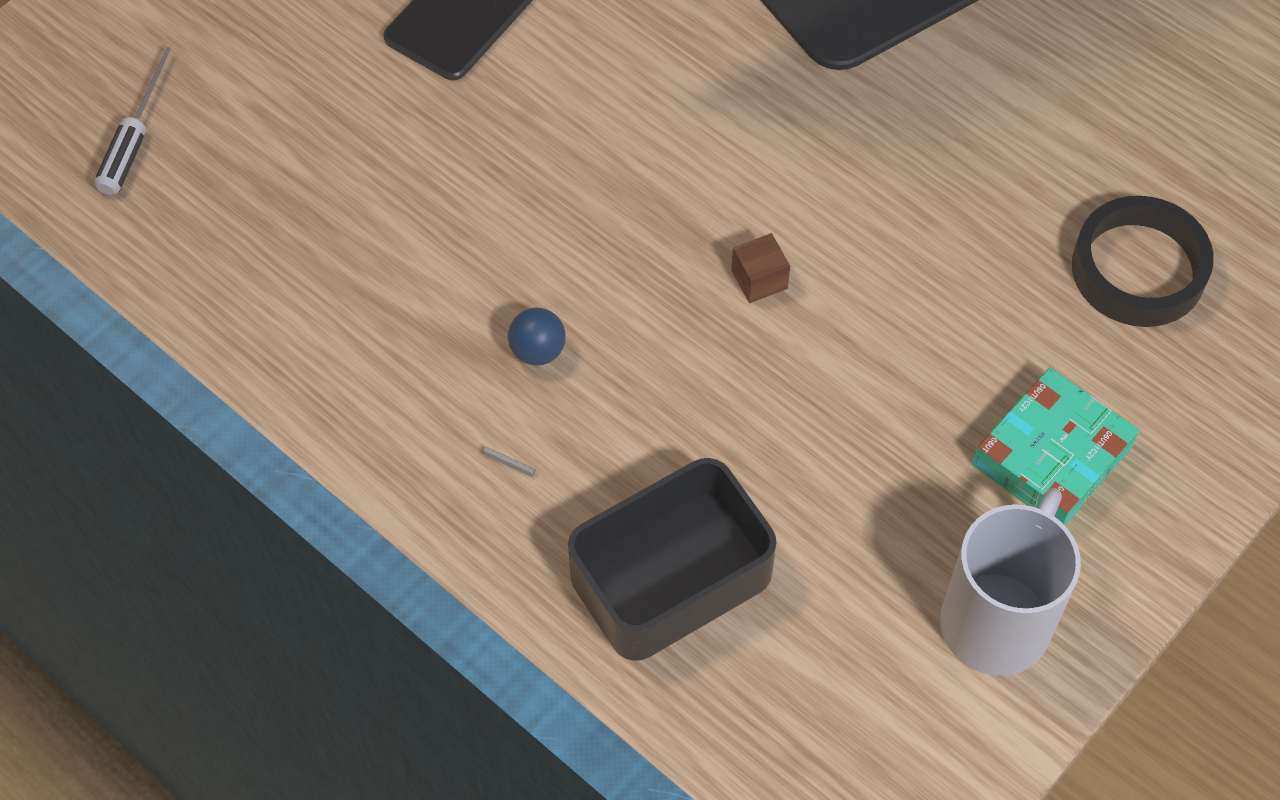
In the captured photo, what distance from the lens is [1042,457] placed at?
1.354m

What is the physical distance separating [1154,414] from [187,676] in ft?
2.175

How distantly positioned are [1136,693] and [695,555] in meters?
0.753

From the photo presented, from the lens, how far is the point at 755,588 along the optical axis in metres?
1.325

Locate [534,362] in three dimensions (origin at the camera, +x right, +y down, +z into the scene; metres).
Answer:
(-0.072, -0.026, 1.399)

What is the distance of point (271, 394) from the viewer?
1.409m

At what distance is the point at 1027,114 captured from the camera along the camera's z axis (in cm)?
152.2

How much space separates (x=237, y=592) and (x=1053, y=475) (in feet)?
2.010

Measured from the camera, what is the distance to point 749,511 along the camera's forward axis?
131.8 centimetres

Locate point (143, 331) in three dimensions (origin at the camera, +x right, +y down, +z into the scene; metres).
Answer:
(-0.346, -0.048, 1.434)

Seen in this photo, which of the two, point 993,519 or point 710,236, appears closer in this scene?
point 993,519

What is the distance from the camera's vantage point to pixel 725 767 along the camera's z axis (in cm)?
128.0

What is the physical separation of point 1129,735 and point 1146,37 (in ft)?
2.276

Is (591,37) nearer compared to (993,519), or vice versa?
(993,519)

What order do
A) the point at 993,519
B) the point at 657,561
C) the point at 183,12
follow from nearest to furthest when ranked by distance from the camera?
1. the point at 993,519
2. the point at 657,561
3. the point at 183,12

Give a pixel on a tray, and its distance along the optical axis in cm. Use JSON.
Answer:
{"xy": [671, 558], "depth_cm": 134.6}

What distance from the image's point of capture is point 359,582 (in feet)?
2.478

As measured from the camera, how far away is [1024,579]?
4.365 feet
